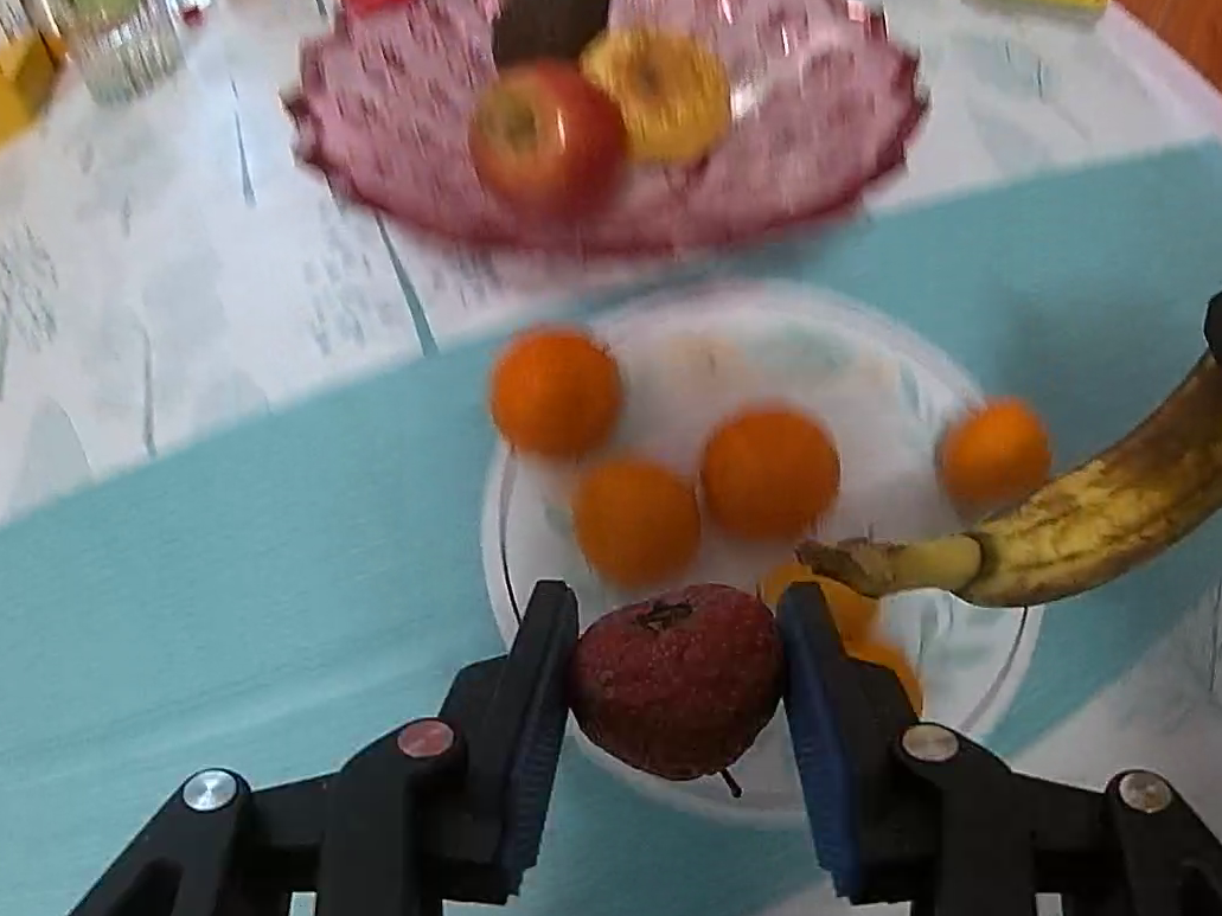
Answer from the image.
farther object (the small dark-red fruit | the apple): The apple.
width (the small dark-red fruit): 0.03 m.
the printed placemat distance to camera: 0.23 m.
